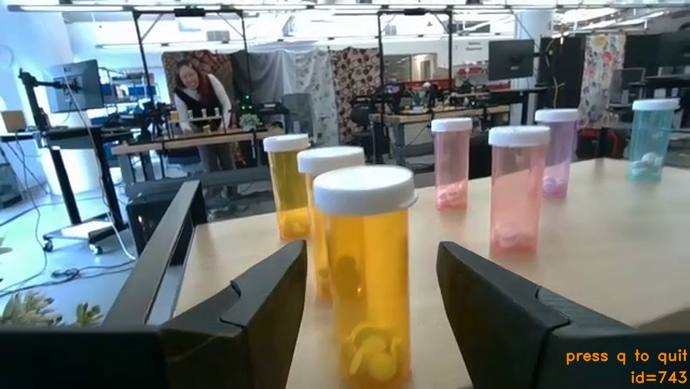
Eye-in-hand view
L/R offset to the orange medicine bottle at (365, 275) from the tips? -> Left by 0.005 meters
